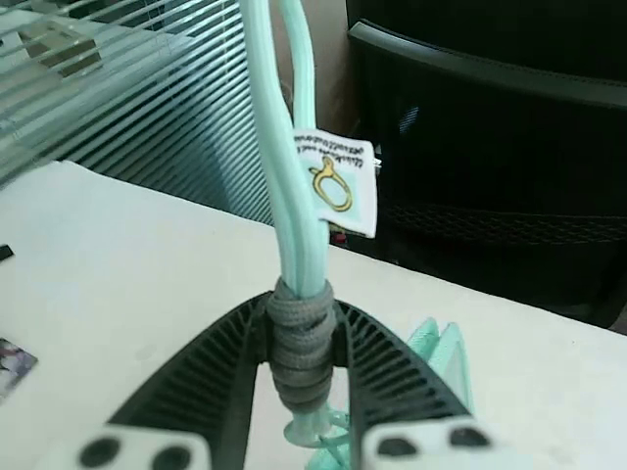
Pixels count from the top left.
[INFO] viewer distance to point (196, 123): 100.0 cm.
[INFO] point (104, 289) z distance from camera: 47.0 cm.
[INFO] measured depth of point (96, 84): 76.2 cm.
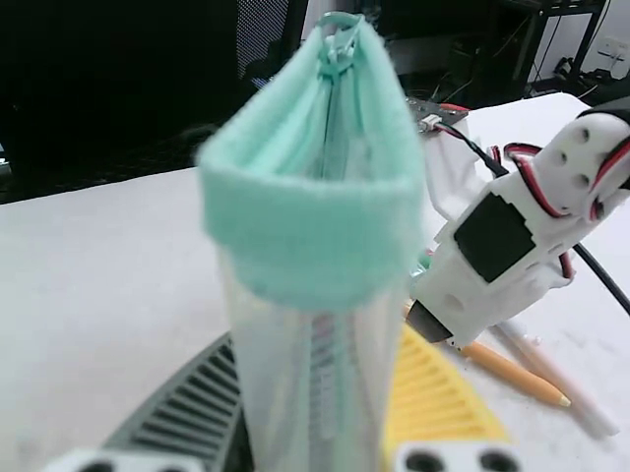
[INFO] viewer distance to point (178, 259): 37.0 cm.
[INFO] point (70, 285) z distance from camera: 34.1 cm.
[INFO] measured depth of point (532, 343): 30.7 cm.
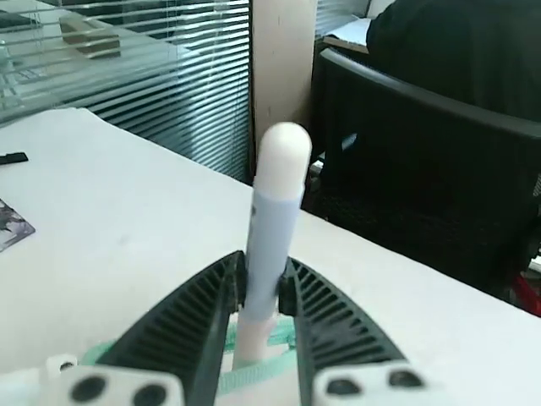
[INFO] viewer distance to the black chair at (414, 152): 60.1 cm.
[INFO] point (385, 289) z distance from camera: 45.7 cm.
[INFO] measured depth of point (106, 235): 45.4 cm.
